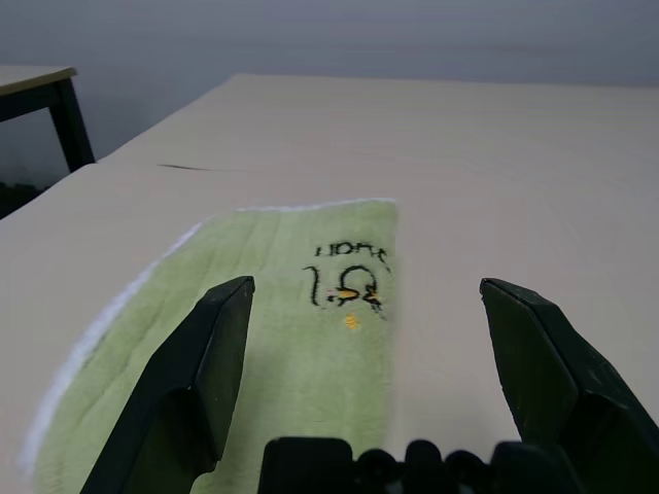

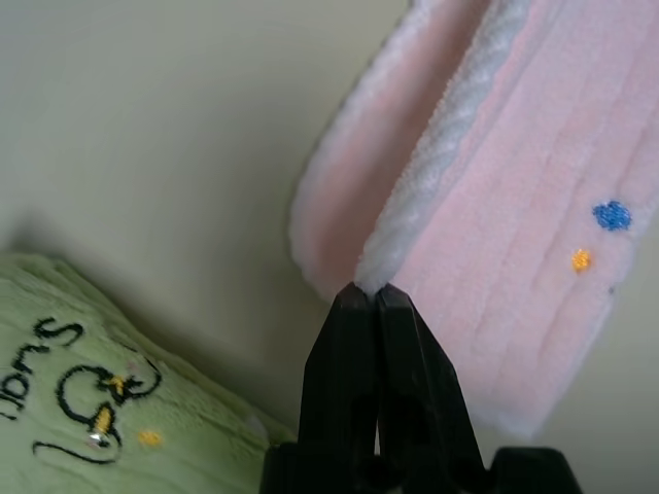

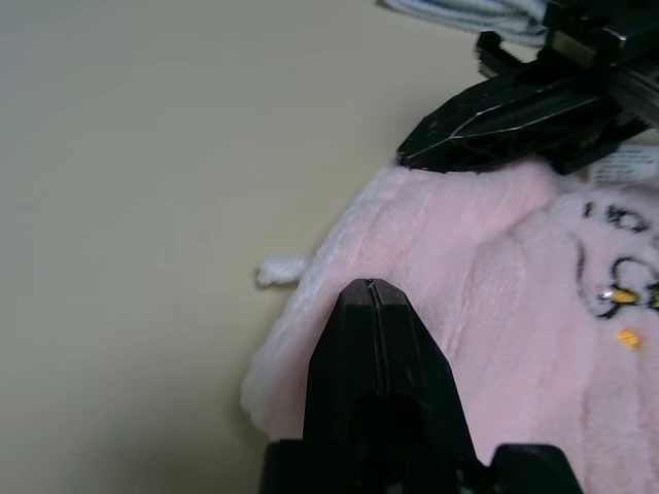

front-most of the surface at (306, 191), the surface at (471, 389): the surface at (471, 389)
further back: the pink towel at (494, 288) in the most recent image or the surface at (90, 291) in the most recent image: the surface at (90, 291) in the most recent image
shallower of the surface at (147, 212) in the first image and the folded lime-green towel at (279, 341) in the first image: the folded lime-green towel at (279, 341) in the first image
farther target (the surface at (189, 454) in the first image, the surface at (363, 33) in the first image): the surface at (363, 33) in the first image
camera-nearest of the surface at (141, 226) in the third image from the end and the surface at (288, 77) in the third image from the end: the surface at (141, 226) in the third image from the end
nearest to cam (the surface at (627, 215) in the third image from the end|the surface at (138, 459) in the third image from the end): the surface at (138, 459) in the third image from the end
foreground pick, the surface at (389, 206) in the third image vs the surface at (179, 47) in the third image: the surface at (389, 206) in the third image
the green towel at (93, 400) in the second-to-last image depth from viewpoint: 14.9 cm
